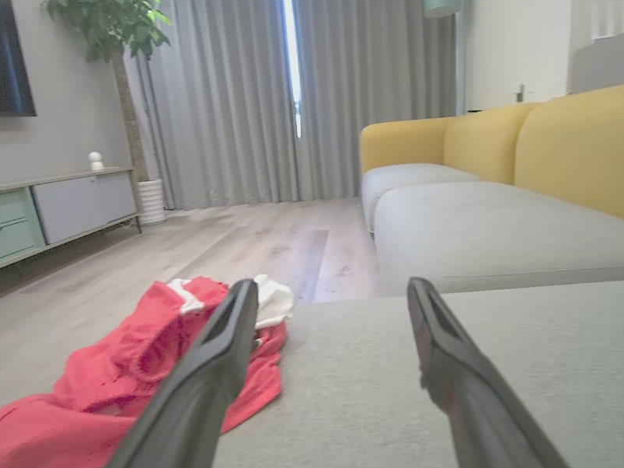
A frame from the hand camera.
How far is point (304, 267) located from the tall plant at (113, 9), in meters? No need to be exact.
2.43 meters.
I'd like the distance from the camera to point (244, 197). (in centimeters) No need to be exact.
396 centimeters.
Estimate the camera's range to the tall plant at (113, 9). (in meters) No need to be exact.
2.81 meters.
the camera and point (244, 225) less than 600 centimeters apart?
Yes.
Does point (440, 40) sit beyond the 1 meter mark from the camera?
Yes.
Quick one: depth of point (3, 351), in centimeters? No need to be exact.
127 centimeters.
